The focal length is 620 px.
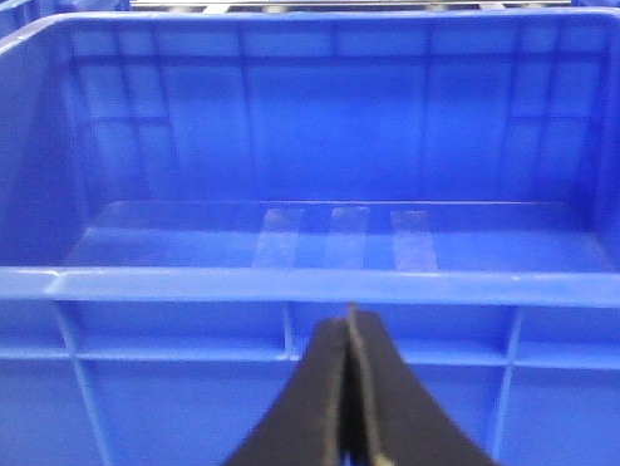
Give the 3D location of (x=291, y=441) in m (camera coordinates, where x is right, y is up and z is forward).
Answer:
(-0.002, -0.025, 0.076)

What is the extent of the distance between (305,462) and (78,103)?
0.465 m

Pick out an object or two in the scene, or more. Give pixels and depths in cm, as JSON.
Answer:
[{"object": "empty blue box", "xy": [191, 284], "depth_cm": 18.8}]

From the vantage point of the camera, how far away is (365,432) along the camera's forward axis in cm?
8.1

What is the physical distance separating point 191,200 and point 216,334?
346 mm

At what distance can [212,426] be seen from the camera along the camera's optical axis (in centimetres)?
22.7

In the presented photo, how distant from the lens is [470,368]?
0.200 metres

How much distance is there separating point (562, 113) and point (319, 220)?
0.207 metres

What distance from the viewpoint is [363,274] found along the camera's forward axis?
7.40 inches

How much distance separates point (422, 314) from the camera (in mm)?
187

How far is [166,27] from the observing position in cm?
45.4

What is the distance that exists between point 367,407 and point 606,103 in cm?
43.0

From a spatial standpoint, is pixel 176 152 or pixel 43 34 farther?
pixel 176 152

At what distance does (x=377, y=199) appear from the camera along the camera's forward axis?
0.517m

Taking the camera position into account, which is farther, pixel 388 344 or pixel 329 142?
pixel 329 142

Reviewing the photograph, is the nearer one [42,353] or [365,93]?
[42,353]

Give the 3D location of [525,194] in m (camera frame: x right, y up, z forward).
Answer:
(0.178, 0.032, 0.505)

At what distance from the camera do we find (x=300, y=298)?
0.181 metres
